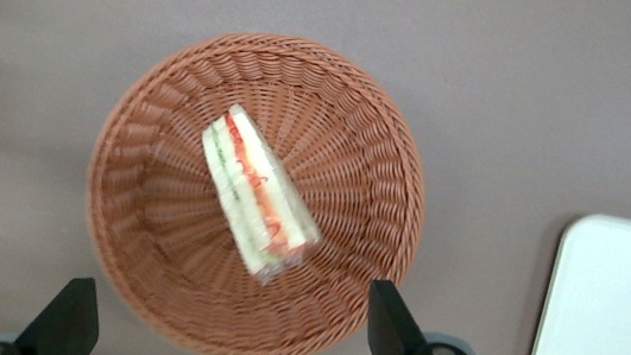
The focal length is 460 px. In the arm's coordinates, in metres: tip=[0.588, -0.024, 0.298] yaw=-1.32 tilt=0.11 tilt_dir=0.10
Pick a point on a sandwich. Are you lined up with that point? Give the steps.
Sandwich: at (257, 192)
Where the gripper would land: (249, 192)
Error right in the picture ~ 0.006 m
Error up in the picture ~ -0.001 m
Picture right, in the arm's axes = (cos(yaw), sin(yaw)) = (cos(-1.32), sin(-1.32)) = (0.248, -0.969)
Picture up, in the arm's axes = (-sin(yaw), cos(yaw)) = (0.969, 0.248)
Move = error right * picture right + error up * picture up = 0.006 * (0.248, -0.969) + (-0.001) * (0.969, 0.248) = (0.001, -0.006) m
New position = tip + move = (0.588, -0.024) + (0.001, -0.006) = (0.589, -0.030) m
Distance to move = sqrt(0.001**2 + (-0.006)**2) = 0.006 m
Lined up (within 0.02 m)? 0.006 < 0.02, so yes
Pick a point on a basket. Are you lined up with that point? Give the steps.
Basket: at (143, 241)
Where the gripper would land: (249, 192)
Error right in the picture ~ -0.104 m
Error up in the picture ~ -0.060 m
Picture right, in the arm's axes = (cos(yaw), sin(yaw)) = (cos(-1.32), sin(-1.32)) = (0.248, -0.969)
Picture up, in the arm's axes = (-sin(yaw), cos(yaw)) = (0.969, 0.248)
Move = error right * picture right + error up * picture up = -0.104 * (0.248, -0.969) + (-0.060) * (0.969, 0.248) = (-0.084, 0.086) m
New position = tip + move = (0.588, -0.024) + (-0.084, 0.086) = (0.504, 0.062) m
Distance to move = sqrt((-0.084)**2 + 0.086**2) = 0.120 m
Lined up (within 0.02 m)? 0.120 >= 0.02, so no
